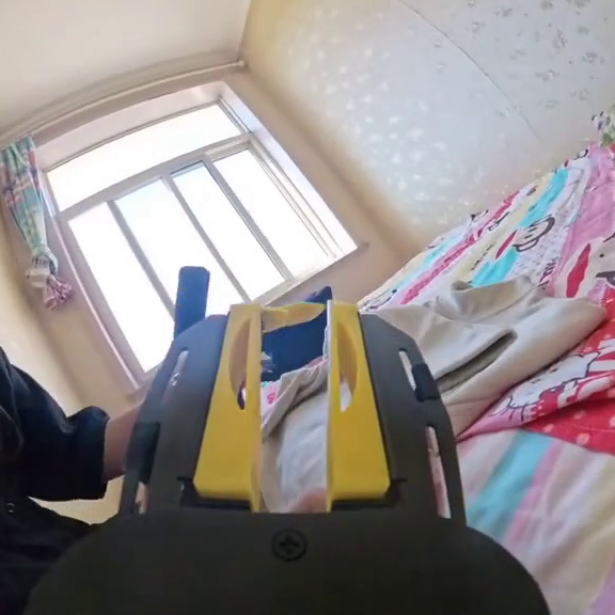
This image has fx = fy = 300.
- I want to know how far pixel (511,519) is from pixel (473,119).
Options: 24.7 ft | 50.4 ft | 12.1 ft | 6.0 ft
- 6.0 ft
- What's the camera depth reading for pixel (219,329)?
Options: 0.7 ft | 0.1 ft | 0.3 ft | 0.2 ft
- 0.3 ft
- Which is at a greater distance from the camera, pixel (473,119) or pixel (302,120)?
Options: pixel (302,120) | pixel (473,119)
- pixel (302,120)
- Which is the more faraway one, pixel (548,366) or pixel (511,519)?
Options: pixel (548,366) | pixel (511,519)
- pixel (548,366)
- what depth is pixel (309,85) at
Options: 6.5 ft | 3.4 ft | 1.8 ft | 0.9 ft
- 6.5 ft
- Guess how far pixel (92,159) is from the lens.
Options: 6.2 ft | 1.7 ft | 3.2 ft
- 6.2 ft
